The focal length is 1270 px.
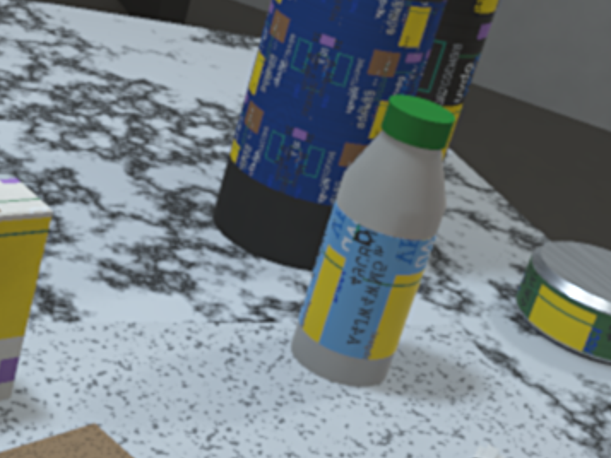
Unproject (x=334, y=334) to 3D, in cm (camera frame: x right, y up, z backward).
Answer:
(1.3, -4.7, -57.0)

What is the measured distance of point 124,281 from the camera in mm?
612

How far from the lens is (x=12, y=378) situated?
49.0 cm

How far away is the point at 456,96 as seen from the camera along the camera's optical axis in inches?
29.27

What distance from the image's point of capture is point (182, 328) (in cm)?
58.4

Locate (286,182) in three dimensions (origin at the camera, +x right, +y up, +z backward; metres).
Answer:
(-0.010, 0.025, -0.660)

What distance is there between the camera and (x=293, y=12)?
63.7 centimetres

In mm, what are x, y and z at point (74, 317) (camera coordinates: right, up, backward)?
(-104, -39, -568)

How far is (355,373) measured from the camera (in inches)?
22.71

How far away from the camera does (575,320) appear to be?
0.670 metres

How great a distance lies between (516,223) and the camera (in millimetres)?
838

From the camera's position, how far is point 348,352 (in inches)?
22.52
